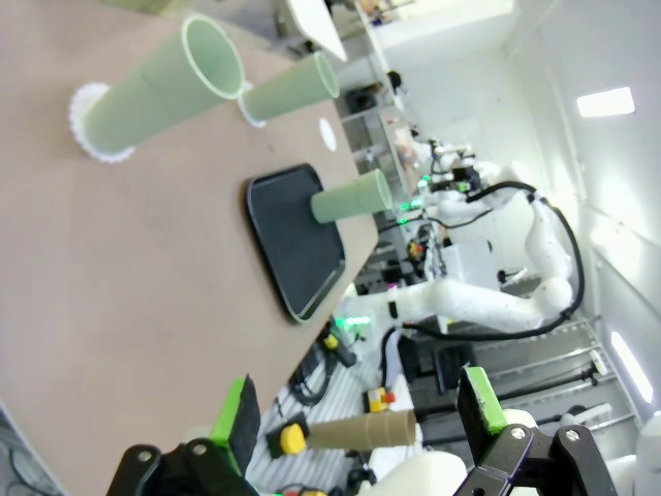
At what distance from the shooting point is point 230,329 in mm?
478

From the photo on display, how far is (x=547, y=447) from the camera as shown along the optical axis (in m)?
0.092

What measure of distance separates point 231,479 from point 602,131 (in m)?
3.970

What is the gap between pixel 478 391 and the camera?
4.83 inches

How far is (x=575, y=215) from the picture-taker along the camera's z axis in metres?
3.999

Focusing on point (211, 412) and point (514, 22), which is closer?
point (211, 412)

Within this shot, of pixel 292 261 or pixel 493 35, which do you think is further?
pixel 493 35

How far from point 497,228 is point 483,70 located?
2182 millimetres

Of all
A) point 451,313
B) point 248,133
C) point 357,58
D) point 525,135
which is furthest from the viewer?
point 525,135

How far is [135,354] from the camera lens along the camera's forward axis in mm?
330

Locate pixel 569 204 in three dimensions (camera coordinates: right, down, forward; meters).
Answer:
(3.032, -0.639, 4.104)

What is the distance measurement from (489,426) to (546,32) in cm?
438.1

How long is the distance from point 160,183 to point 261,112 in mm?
295

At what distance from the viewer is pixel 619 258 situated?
10.299 feet

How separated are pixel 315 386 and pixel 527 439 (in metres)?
0.895

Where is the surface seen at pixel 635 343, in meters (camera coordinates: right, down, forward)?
(3.272, 0.956, 3.014)

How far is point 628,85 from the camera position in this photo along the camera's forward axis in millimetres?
2099

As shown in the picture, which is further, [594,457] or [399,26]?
[399,26]

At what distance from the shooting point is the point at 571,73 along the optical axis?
2.936m

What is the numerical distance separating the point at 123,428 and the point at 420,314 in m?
0.961

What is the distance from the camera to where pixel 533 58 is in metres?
3.626

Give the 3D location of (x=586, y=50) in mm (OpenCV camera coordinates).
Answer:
(2313, -1850, 2485)

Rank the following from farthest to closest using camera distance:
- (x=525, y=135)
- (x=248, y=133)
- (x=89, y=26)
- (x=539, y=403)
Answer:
(x=525, y=135)
(x=539, y=403)
(x=248, y=133)
(x=89, y=26)
